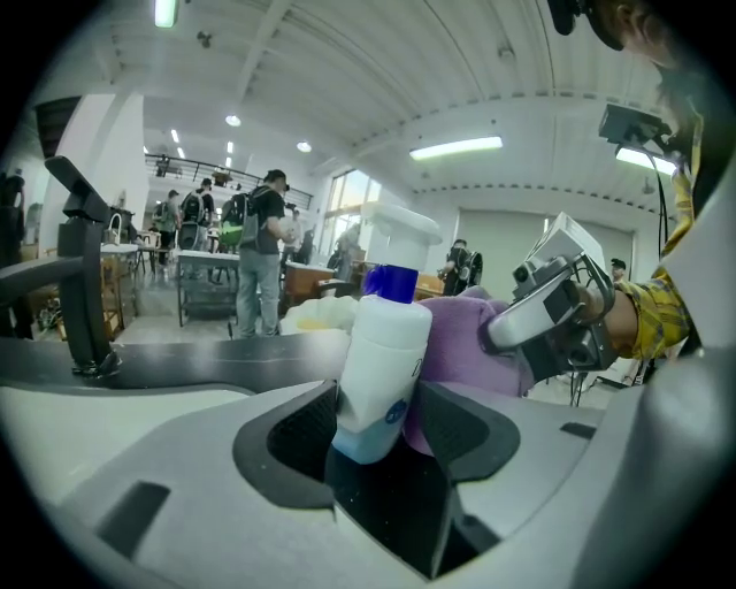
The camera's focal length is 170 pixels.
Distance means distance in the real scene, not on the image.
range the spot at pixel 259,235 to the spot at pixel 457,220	3.63 m
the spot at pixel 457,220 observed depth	3.39 m
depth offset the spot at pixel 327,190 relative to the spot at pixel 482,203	2.83 m
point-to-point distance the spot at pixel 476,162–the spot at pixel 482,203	0.98 m
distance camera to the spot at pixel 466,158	2.16 m
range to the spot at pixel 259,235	1.22 m
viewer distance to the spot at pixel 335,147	2.30 m
